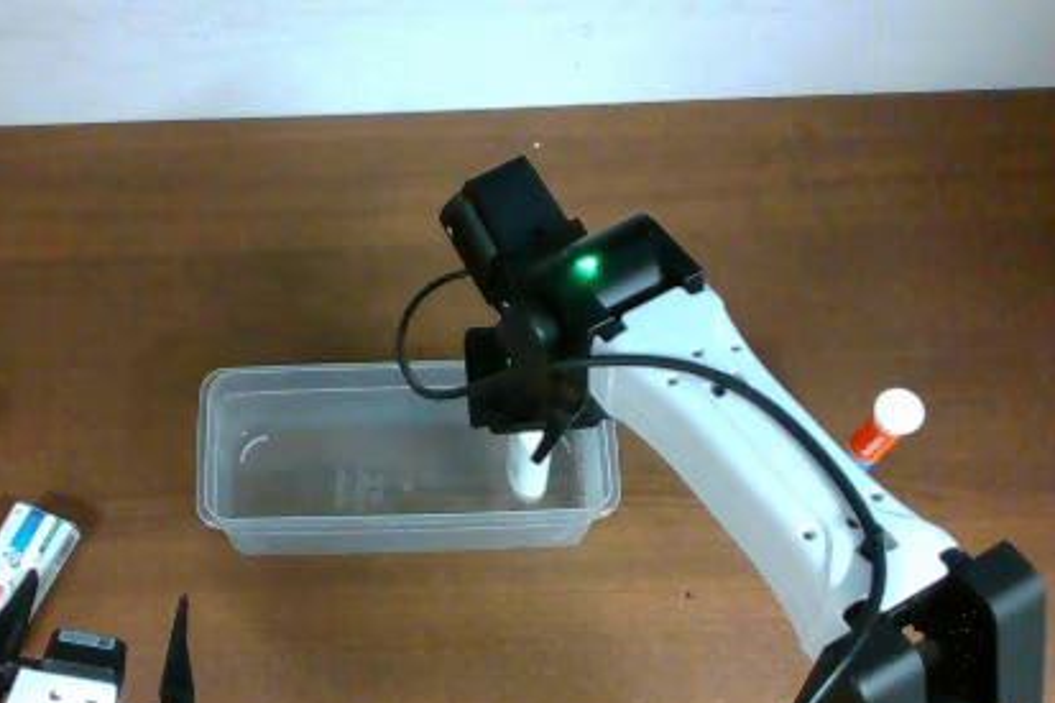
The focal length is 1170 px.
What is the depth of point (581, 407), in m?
0.74
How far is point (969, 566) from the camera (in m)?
0.46
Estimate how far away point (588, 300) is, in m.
0.55
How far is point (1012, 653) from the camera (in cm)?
46.7
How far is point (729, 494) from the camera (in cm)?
51.5
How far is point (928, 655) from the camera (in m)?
0.51
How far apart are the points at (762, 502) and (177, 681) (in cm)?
38.1
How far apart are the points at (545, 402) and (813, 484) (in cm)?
23.6
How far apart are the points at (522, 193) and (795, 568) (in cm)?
26.0
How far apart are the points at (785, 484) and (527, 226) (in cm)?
21.4
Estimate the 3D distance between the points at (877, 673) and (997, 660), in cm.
6.1
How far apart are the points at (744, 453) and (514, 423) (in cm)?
24.8
